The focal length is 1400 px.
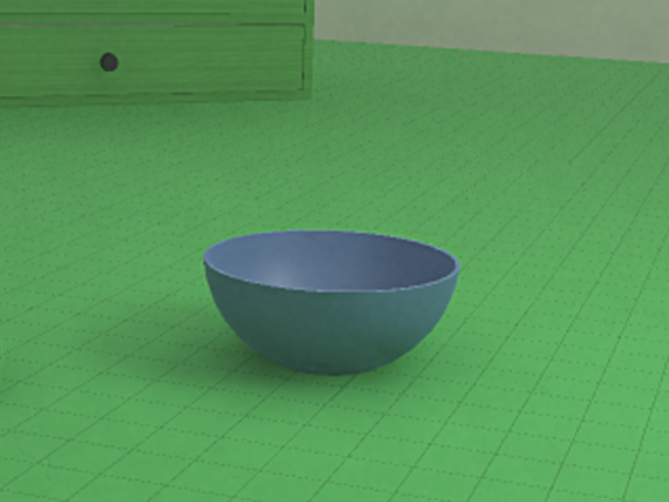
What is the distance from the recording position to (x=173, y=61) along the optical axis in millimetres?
2146

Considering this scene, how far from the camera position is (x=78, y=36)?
2071 mm

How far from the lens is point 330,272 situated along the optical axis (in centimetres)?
102.8

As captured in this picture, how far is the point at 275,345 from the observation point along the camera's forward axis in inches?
35.32

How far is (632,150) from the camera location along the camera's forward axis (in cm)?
190.2

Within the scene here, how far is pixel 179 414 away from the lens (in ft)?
2.77

